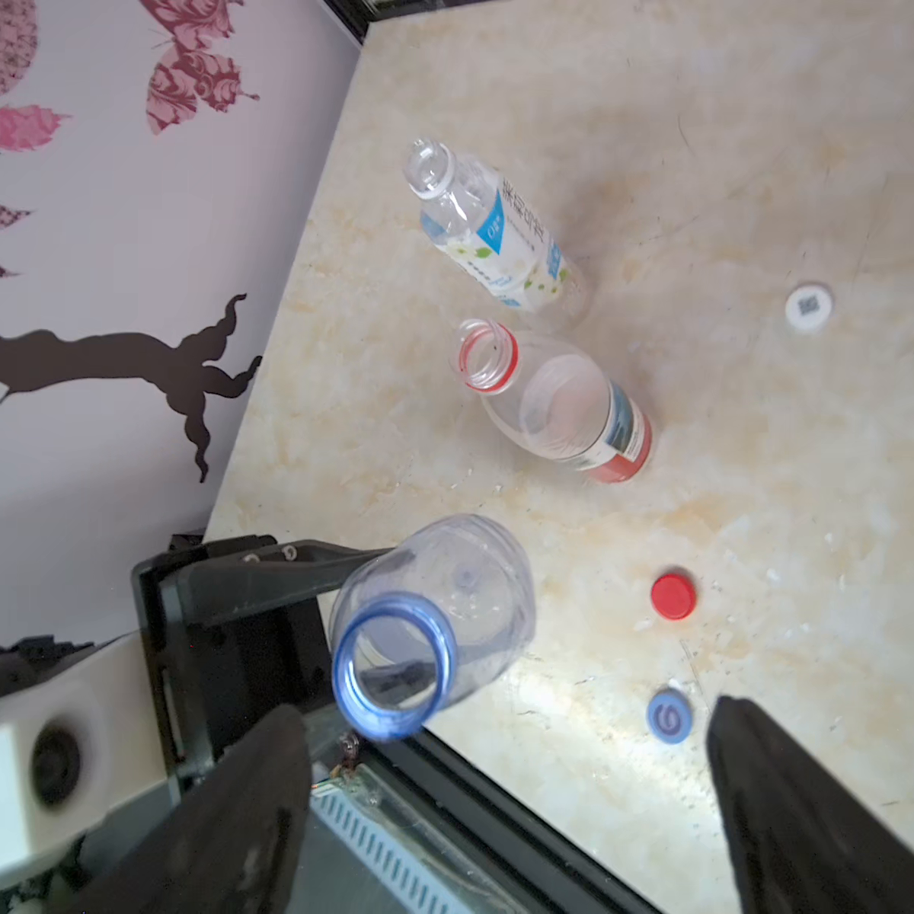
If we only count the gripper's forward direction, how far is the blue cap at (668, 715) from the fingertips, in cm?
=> The blue cap at (668, 715): 18.8 cm.
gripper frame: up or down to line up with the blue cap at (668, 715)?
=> You'd move down.
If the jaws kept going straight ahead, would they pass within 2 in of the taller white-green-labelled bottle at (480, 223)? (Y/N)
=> N
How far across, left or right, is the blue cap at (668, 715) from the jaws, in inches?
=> It's 4.4 in to the right.
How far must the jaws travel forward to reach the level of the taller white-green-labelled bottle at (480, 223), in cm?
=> About 28.0 cm, forward only.
